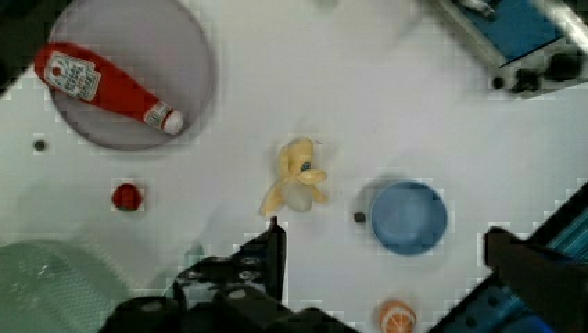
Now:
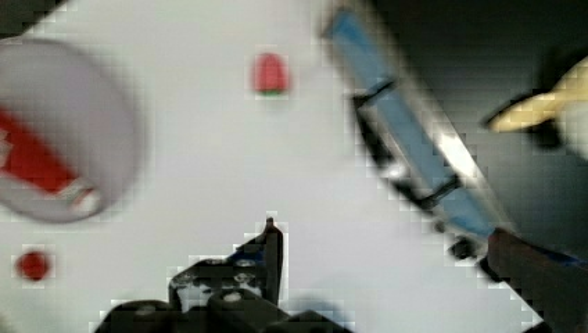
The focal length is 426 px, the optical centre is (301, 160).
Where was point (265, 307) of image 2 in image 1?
on the gripper
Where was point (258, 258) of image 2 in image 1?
on the gripper
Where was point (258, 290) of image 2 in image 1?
on the gripper
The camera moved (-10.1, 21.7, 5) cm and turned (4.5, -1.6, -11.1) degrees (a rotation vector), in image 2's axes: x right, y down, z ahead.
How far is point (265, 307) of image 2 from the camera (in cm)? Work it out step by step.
Same point in image 1: it moves with the camera, so can't triangulate
Depth by eye ~ 9.6 cm
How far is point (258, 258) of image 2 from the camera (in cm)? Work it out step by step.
Same point in image 1: it moves with the camera, so can't triangulate
Depth by eye ~ 12.6 cm
